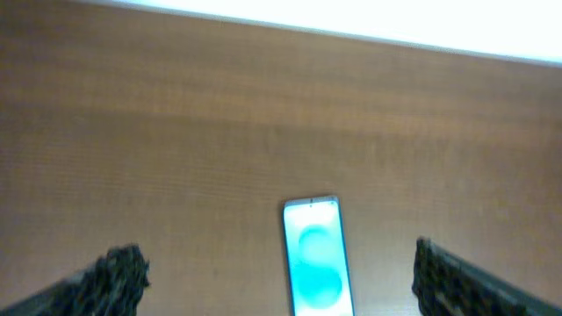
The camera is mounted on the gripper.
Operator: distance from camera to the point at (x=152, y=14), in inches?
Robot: 14.6 in.
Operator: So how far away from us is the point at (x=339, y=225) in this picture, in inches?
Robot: 14.4 in.
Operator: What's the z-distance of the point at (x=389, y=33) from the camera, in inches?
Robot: 16.6 in.
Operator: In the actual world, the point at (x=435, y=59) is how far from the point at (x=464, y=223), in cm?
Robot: 24.5 cm.
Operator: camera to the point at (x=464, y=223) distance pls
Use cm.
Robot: 39.9 cm.
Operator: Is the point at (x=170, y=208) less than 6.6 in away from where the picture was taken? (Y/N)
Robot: N.
